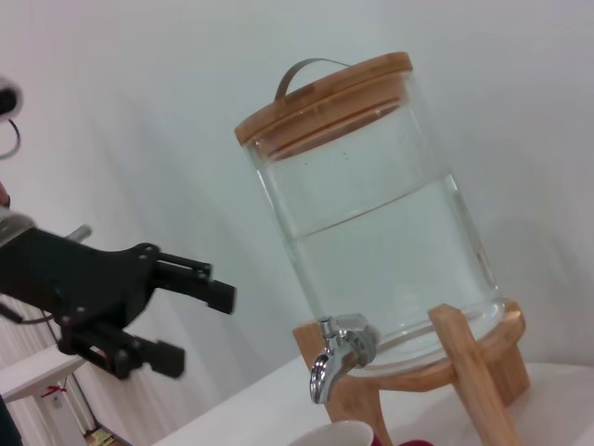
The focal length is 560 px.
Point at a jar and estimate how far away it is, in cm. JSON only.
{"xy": [384, 246], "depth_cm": 41.5}
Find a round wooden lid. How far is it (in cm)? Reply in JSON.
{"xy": [351, 98], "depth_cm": 40.3}
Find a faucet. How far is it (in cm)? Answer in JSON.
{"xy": [349, 336], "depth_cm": 42.5}
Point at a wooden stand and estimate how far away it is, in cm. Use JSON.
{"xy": [485, 371], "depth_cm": 38.0}
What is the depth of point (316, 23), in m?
0.667
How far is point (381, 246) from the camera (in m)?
0.415
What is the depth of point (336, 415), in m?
0.504
